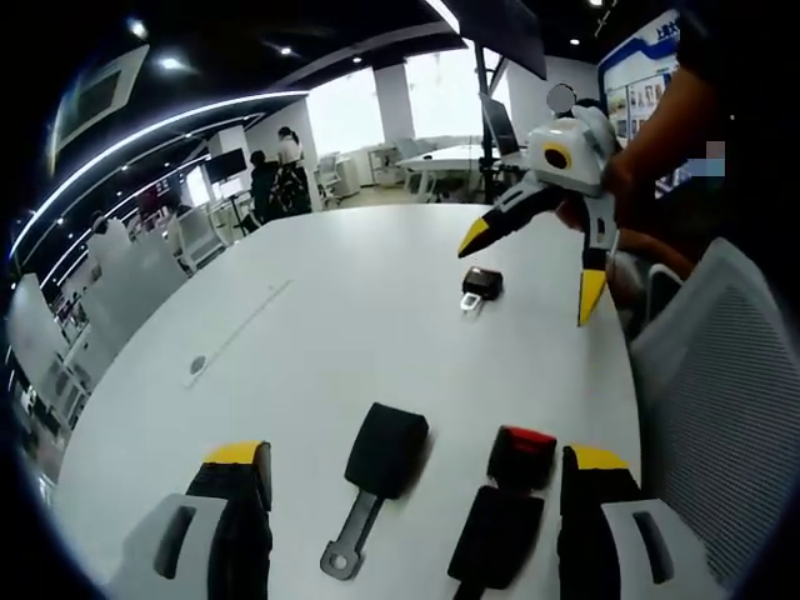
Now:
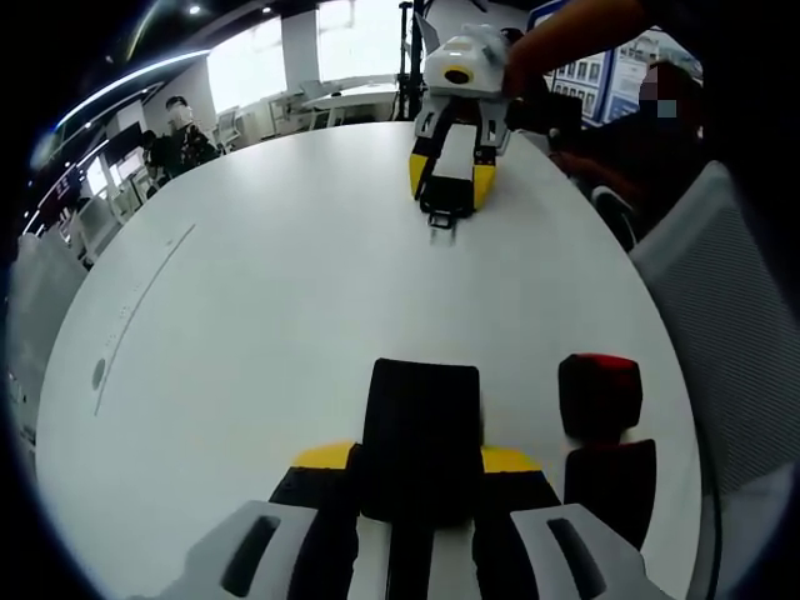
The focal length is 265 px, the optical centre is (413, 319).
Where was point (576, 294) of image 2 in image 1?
[554, 378]
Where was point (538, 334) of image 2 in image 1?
[504, 403]
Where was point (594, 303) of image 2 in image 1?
[568, 386]
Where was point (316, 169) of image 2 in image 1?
[392, 249]
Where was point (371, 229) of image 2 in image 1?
[417, 312]
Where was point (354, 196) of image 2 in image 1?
[413, 282]
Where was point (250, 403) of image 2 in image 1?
[311, 405]
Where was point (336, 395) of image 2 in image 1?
[362, 413]
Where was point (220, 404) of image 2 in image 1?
[292, 402]
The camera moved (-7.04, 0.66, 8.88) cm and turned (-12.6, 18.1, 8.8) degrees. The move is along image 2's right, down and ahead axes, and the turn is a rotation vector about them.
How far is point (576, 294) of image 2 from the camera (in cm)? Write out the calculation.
Match in image 1: (554, 378)
Lens distortion: too large to triangulate
Depth by eye ≈ 18.9 cm
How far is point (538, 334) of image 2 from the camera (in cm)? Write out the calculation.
Match in image 1: (504, 403)
Lens distortion: too large to triangulate
Depth by eye ≈ 16.7 cm
